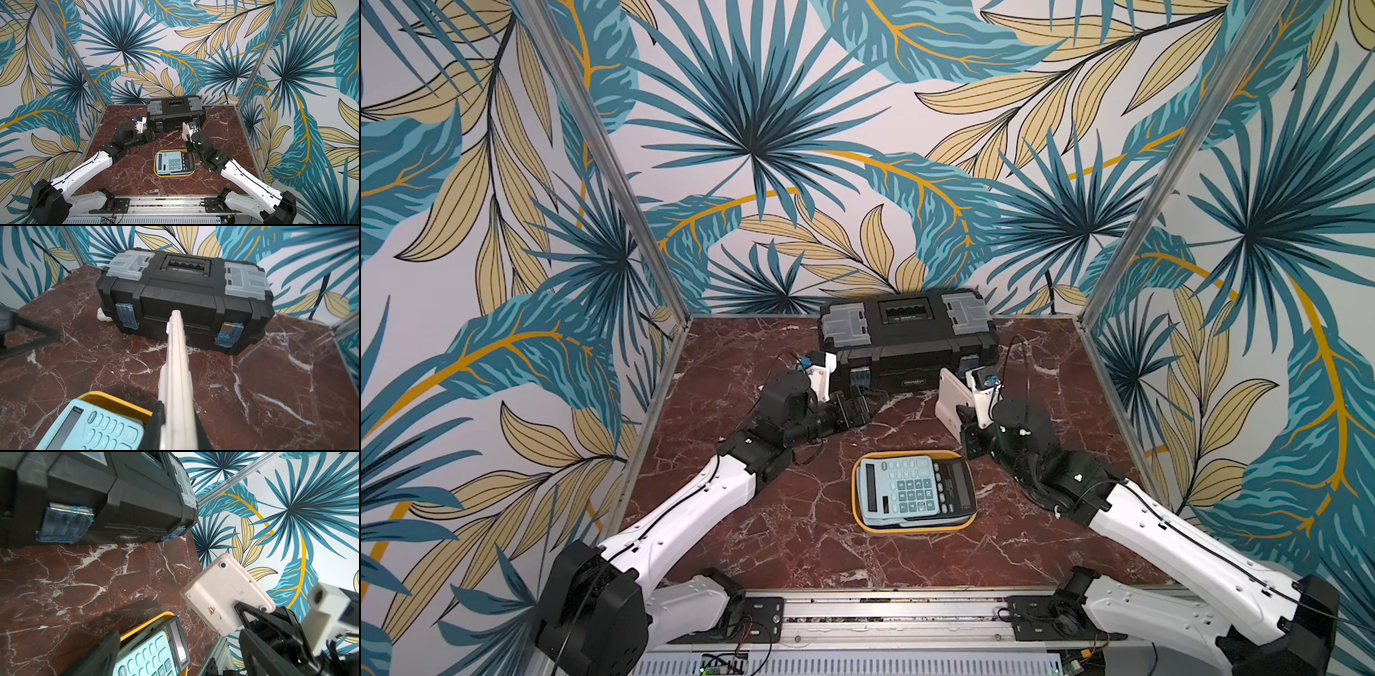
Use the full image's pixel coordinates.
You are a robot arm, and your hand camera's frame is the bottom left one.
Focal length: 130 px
Does the TCP fall short of the pale pink calculator at (223, 593) after 200 millimetres along its heading? (yes/no) Answer: no
What lateral offset separates the pale pink calculator at (223, 593) from the gripper's fingertips? Report lengths in mm. Use a full sentence. Answer: The off-center distance of the pale pink calculator at (223, 593) from the gripper centerline is 77 millimetres to the right.
